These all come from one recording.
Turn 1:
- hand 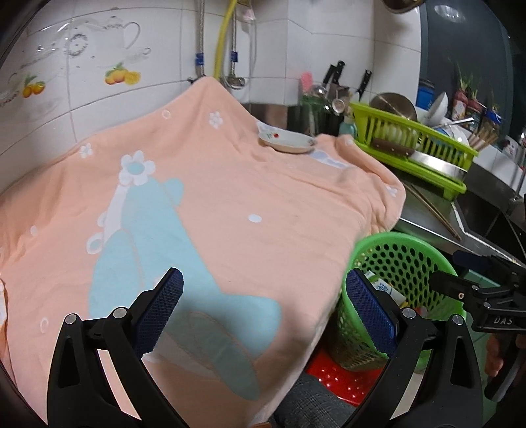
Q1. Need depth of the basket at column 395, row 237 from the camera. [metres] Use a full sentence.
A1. The basket at column 395, row 237 has a depth from the camera of 0.345 m.

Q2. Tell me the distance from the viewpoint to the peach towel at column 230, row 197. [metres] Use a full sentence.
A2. The distance from the camera to the peach towel at column 230, row 197 is 0.367 m.

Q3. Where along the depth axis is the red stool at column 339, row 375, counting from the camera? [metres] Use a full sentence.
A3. In camera coordinates, the red stool at column 339, row 375 has a depth of 0.326 m.

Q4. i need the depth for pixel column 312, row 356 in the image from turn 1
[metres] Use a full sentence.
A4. The distance between the lens and pixel column 312, row 356 in the image from turn 1 is 0.373 m.

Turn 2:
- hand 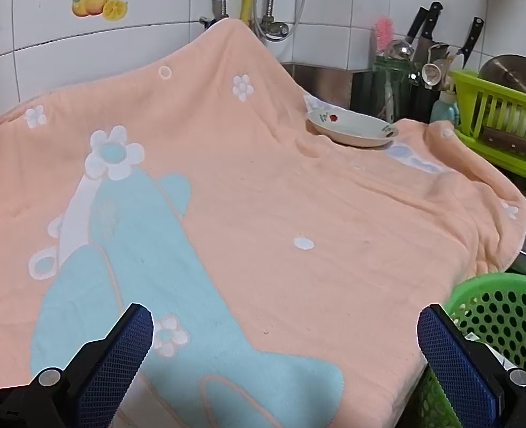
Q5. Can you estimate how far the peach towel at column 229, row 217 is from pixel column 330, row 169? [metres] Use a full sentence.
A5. The Euclidean distance from pixel column 330, row 169 to the peach towel at column 229, row 217 measures 0.180 m.

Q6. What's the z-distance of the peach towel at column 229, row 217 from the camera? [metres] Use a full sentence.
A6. Measured from the camera, the peach towel at column 229, row 217 is 0.380 m away.

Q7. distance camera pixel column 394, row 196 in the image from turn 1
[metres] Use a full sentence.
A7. Seen from the camera, pixel column 394, row 196 in the image from turn 1 lies at a depth of 0.399 m.

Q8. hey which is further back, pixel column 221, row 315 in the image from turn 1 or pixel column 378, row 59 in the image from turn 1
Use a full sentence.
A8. Comparing pixel column 378, row 59 in the image from turn 1 and pixel column 221, row 315 in the image from turn 1, the more distant object is pixel column 378, row 59 in the image from turn 1.

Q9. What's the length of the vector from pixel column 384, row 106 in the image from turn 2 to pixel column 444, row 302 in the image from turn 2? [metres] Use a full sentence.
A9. The actual distance between pixel column 384, row 106 in the image from turn 2 and pixel column 444, row 302 in the image from turn 2 is close to 0.569 m.

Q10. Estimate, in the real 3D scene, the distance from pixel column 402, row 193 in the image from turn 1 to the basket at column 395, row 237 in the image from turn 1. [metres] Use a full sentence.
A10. The Euclidean distance from pixel column 402, row 193 in the image from turn 1 to the basket at column 395, row 237 in the image from turn 1 measures 0.133 m.

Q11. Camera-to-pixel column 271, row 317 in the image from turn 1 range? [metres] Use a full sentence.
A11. The camera sees pixel column 271, row 317 in the image from turn 1 at a depth of 0.192 m.

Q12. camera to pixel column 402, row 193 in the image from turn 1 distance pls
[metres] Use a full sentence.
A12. Pixel column 402, row 193 in the image from turn 1 appears at a camera distance of 0.404 m.

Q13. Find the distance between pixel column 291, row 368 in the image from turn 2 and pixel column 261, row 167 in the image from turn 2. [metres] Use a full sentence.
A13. distance from pixel column 291, row 368 in the image from turn 2 to pixel column 261, row 167 in the image from turn 2 is roughly 0.323 m

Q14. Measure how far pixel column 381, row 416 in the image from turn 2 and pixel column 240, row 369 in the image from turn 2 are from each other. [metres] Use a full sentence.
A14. The distance separating pixel column 381, row 416 in the image from turn 2 and pixel column 240, row 369 in the image from turn 2 is roughly 0.104 m.

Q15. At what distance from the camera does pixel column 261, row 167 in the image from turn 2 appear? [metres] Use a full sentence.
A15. The depth at pixel column 261, row 167 in the image from turn 2 is 0.485 m.

